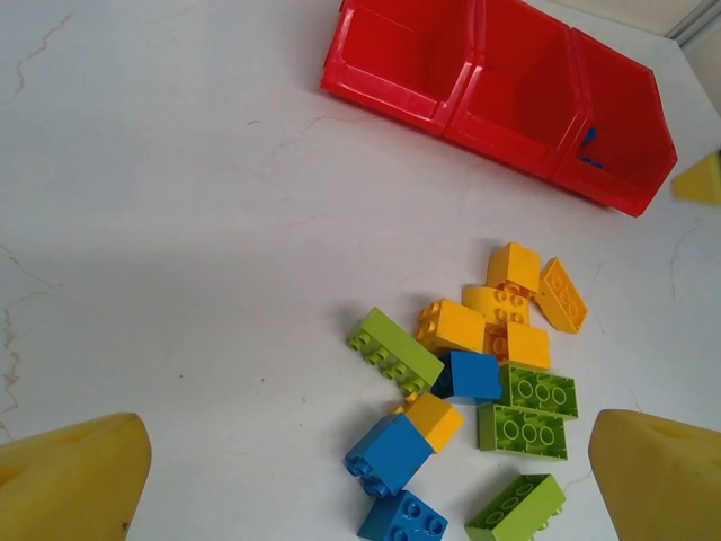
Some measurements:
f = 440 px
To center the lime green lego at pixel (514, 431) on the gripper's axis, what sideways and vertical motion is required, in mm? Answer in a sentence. To center the lime green lego at pixel (514, 431) on the tool axis, the gripper moves 107 millimeters right and 170 millimeters down.
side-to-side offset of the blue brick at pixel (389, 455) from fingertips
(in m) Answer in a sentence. Seen from the wrist camera, the blue brick at pixel (389, 455) is offset from the fingertips by 0.014 meters right.
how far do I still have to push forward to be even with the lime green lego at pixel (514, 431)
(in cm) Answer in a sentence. Moving straight along its axis, the tool tip reaches the level of the lime green lego at pixel (514, 431) after 16.7 centimeters.
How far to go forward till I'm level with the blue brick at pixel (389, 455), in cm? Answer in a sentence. The forward distance from the fingertips along the gripper's axis to the blue brick at pixel (389, 455) is 12.2 centimeters.
